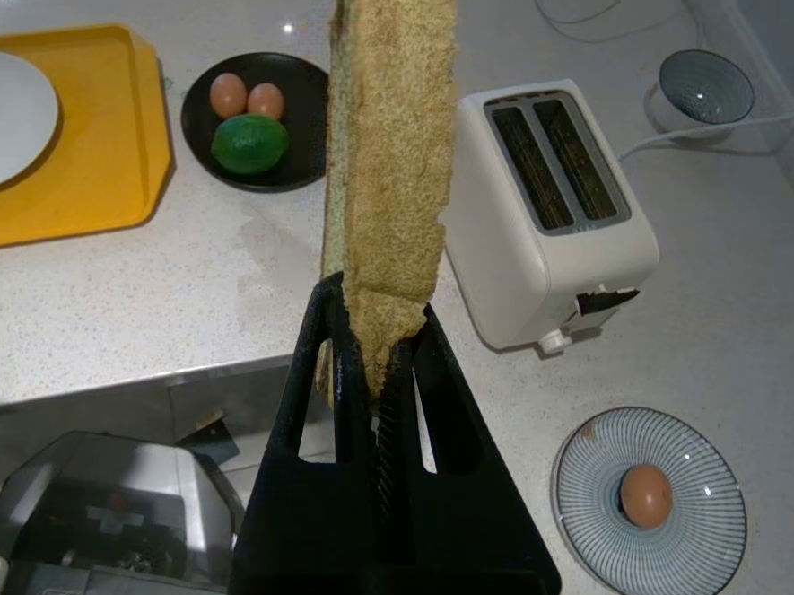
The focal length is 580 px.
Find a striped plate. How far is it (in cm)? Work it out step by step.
Pixel: (702, 555)
Edge pixels: (587, 571), (713, 445)
Apparent span = √((713 - 587)² + (571 - 445)²) = 178 px
True span ≈ 18.0 cm
Depth = focal length · true span / apparent span = 580 · 18.0 / 178 = 58.7 cm
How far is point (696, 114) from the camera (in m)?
0.720
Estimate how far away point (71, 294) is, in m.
0.617
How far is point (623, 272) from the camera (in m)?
0.487
